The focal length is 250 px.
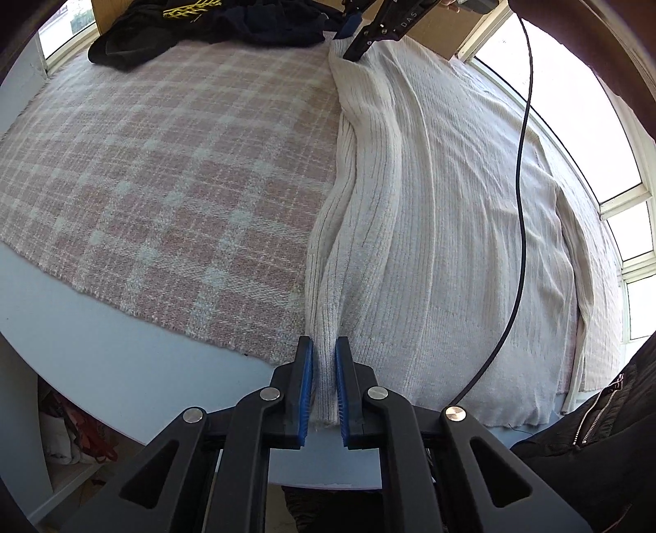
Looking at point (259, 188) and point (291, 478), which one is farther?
point (259, 188)

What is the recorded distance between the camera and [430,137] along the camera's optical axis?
0.213 metres

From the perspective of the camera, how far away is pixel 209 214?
137 mm

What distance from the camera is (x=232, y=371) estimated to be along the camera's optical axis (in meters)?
0.116

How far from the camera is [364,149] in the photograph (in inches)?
6.88

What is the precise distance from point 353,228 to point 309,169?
0.056 metres

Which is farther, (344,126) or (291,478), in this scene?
(344,126)

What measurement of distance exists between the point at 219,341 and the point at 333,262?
7.5 centimetres

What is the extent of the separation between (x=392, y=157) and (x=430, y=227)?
0.061 meters

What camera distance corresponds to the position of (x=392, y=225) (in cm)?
16.3

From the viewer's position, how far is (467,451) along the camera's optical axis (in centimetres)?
5.0

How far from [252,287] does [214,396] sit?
0.207 feet

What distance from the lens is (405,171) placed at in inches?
7.30

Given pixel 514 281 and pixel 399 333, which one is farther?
pixel 514 281

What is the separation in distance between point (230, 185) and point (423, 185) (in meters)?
0.146

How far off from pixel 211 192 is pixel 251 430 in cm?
13.4

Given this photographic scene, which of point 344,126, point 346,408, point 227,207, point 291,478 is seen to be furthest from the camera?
point 344,126

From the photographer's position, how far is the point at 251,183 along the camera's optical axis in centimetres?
15.0

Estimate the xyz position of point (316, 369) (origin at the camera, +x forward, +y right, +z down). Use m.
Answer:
(0.118, -0.006, 0.051)

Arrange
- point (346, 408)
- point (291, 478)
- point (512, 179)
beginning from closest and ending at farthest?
1. point (346, 408)
2. point (291, 478)
3. point (512, 179)

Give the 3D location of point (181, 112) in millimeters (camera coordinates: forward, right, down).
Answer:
(154, -120, -130)

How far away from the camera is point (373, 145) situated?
17.6 cm

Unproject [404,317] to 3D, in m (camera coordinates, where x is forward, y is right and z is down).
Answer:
(0.151, 0.048, 0.032)
